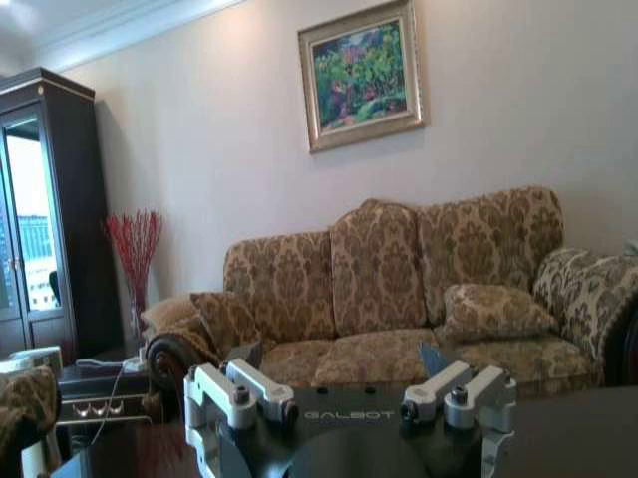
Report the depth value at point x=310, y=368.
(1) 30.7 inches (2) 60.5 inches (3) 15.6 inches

2

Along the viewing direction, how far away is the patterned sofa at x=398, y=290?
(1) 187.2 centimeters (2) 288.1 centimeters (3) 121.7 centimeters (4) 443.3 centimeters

1

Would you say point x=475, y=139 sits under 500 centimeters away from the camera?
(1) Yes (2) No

1

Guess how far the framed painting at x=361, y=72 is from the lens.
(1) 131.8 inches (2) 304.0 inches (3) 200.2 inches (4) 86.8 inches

4

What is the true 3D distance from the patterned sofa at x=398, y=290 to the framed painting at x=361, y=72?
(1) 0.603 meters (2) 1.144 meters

2

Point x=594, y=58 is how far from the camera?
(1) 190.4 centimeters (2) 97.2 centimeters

1

